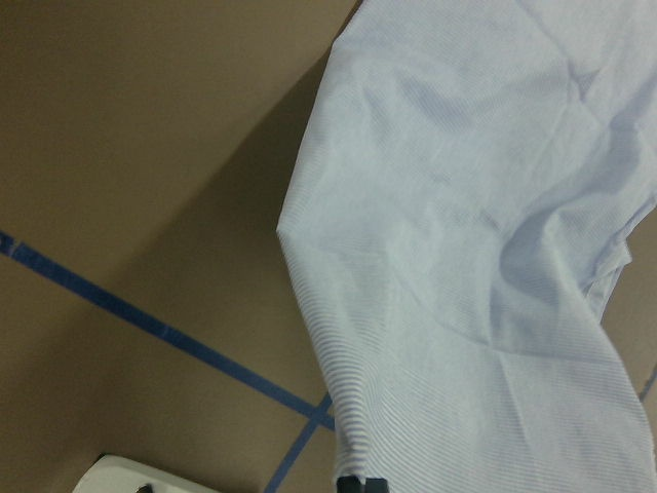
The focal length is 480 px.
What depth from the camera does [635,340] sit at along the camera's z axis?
1.674 ft

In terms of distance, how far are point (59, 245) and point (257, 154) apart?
0.129 m

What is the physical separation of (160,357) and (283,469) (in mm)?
131

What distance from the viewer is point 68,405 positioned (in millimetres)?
284

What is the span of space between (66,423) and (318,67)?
272mm

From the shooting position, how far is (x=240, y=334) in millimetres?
324

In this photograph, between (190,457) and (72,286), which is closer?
(72,286)

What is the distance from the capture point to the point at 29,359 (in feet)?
0.892

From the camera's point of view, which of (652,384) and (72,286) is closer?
(72,286)

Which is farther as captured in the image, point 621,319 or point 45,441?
point 621,319

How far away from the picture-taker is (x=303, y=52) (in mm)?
313

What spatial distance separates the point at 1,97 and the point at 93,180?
0.198 ft

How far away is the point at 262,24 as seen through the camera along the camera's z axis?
302 mm

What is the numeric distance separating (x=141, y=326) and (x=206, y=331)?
0.134ft

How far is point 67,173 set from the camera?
26.8 cm

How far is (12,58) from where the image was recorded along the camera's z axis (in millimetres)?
249

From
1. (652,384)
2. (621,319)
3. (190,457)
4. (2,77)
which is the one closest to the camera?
(2,77)

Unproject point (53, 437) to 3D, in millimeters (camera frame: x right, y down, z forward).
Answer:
(-164, 112, 283)

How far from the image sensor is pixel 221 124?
0.301 meters

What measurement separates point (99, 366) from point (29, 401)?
41 millimetres

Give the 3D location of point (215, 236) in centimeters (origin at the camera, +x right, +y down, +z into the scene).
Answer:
(-7.4, -0.8, 30.8)

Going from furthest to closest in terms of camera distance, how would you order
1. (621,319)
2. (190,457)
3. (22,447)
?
1. (621,319)
2. (190,457)
3. (22,447)

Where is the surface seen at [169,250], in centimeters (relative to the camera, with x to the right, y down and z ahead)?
(-9.9, 0.0, 29.8)
